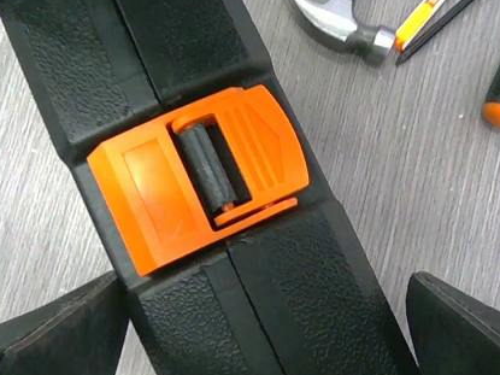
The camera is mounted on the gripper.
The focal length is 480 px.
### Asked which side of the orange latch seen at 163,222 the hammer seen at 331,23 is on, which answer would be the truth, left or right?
Right

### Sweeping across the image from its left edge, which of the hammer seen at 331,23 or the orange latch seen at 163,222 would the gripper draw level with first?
The orange latch

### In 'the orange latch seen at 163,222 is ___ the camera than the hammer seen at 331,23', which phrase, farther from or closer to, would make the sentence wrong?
Farther from

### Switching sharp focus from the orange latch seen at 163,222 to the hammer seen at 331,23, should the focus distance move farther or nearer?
Farther

